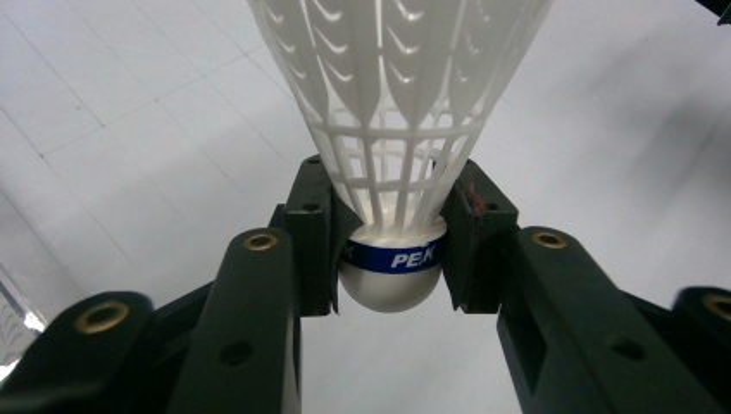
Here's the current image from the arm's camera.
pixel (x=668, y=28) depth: 35cm
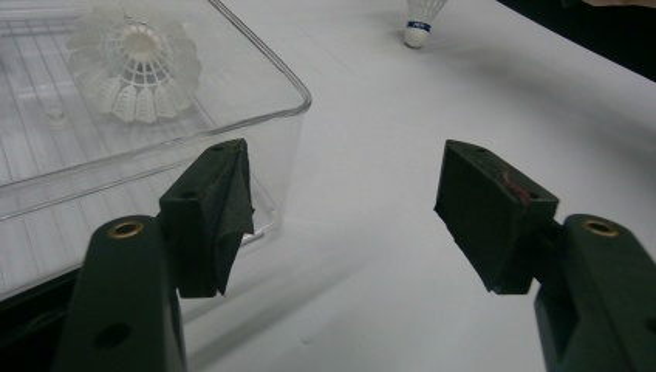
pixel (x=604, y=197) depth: 26cm
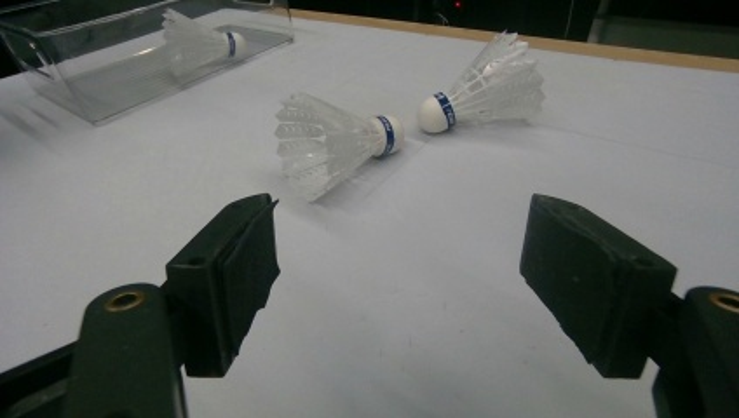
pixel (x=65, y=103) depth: 34cm
